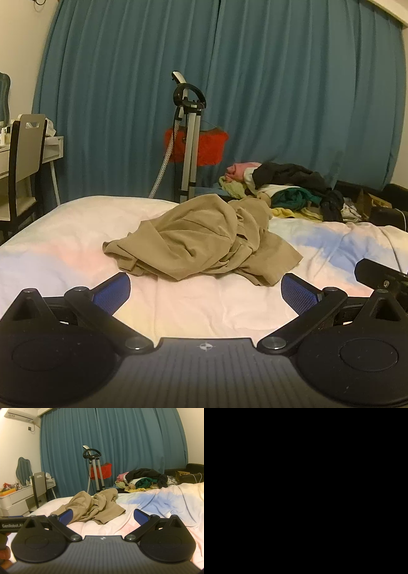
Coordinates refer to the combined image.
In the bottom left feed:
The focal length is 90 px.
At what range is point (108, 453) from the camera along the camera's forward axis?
1.529m

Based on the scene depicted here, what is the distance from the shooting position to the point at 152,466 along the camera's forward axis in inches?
55.70

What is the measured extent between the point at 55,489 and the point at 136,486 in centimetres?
162.4

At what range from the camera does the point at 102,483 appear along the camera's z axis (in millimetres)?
1317

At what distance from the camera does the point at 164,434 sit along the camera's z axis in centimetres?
121.4

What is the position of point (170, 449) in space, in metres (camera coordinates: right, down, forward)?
(1.180, -0.668, 1.284)

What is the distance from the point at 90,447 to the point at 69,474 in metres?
0.652

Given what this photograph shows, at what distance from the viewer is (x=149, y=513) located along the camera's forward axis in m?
0.365

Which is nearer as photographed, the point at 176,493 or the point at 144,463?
the point at 176,493

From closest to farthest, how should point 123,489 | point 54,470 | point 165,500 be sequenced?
point 165,500, point 123,489, point 54,470

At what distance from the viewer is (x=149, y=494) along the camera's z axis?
1.661 ft

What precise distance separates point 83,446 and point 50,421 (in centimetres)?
141.8

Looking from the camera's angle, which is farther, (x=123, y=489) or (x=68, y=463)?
(x=68, y=463)

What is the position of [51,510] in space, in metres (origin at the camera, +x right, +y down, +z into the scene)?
(-0.330, 0.145, 0.519)

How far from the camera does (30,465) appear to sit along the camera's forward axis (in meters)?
1.495

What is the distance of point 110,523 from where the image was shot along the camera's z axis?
35.0cm

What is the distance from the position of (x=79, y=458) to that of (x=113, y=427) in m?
0.815
